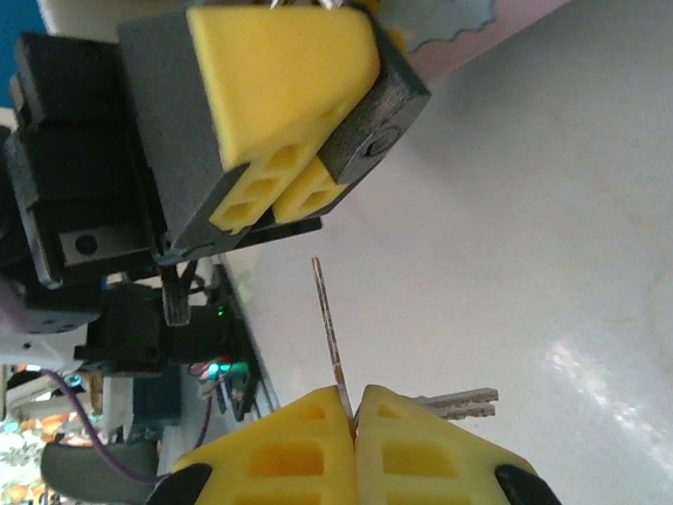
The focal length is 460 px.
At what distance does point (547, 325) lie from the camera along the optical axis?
151mm

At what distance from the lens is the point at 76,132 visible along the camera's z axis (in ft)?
0.417

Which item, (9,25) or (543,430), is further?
(9,25)

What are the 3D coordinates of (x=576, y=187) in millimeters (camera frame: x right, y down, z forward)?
(77, -21, 144)

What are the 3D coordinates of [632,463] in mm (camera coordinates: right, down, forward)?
(82, 58, 124)

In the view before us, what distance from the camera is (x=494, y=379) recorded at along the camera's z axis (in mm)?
170

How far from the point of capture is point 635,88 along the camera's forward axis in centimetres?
12.8

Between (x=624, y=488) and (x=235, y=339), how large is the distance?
0.383 metres

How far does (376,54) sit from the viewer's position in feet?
0.317

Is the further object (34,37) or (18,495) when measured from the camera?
(18,495)

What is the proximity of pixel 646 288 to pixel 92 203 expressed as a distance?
15.8cm

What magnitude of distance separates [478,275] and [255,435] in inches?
5.12

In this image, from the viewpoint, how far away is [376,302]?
24.8cm

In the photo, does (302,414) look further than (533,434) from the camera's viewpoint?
No

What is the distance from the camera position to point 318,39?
0.310ft

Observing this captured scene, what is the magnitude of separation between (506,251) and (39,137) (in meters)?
0.152

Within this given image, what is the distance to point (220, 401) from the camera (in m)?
0.543

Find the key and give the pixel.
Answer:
(326, 319)
